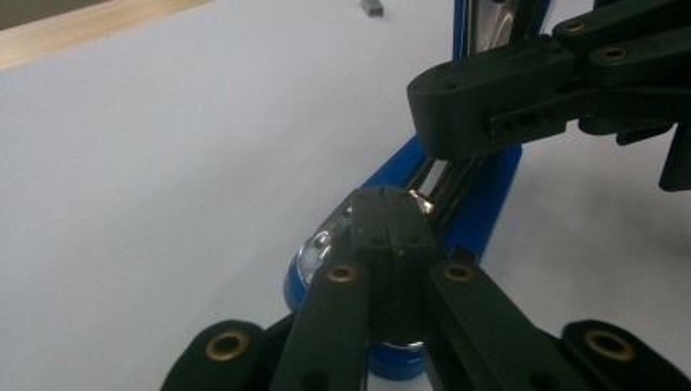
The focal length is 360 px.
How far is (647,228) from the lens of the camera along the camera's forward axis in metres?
0.163

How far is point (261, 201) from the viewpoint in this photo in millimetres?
155

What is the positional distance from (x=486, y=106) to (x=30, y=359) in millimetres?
152

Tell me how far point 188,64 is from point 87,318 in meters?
0.161

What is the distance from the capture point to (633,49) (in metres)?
0.080

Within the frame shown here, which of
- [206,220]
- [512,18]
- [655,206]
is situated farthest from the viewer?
[655,206]

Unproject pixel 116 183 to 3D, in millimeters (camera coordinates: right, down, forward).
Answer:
(-101, -6, 155)

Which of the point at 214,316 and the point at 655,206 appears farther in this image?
the point at 655,206

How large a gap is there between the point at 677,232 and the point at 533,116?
0.438 feet

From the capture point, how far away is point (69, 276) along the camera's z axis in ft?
0.412

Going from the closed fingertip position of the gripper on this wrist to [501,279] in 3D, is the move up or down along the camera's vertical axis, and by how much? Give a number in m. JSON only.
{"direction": "down", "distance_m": 0.026}

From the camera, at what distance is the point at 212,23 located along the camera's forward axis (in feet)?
0.845

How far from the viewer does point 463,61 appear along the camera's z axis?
103mm

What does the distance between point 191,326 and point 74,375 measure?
1.34 inches

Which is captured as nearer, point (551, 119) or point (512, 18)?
point (551, 119)

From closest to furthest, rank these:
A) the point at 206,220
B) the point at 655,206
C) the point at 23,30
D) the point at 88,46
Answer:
1. the point at 206,220
2. the point at 655,206
3. the point at 88,46
4. the point at 23,30

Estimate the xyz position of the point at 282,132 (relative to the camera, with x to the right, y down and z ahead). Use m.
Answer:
(-0.033, -0.033, 0.186)

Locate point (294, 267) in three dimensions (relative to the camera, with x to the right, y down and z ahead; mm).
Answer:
(-16, 23, 113)

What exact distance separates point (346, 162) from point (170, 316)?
0.101 m

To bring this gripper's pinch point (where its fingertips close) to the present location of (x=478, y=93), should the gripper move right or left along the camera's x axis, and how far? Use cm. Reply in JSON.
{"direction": "right", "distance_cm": 2.4}

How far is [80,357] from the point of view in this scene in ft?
0.358

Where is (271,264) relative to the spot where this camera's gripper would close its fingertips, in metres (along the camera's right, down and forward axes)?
(-0.038, 0.019, 0.022)

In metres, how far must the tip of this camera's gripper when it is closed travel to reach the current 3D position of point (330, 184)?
0.056

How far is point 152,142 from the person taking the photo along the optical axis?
17.3cm

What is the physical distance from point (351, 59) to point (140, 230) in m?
0.170

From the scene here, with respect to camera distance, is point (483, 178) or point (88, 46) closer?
point (483, 178)

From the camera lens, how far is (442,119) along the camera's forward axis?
0.093 metres
